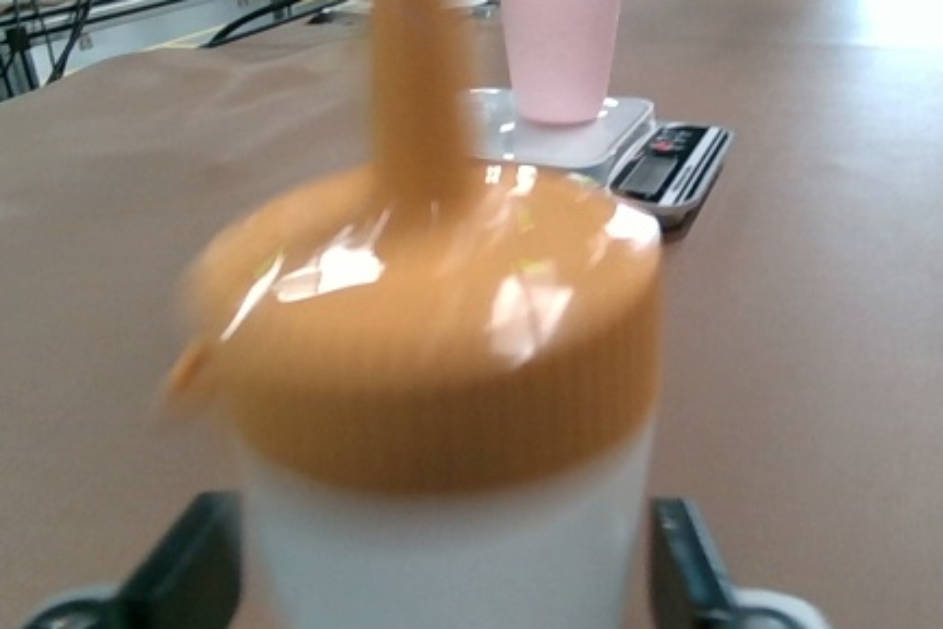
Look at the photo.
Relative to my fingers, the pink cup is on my right.
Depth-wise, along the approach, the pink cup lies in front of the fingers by 34.6 cm.
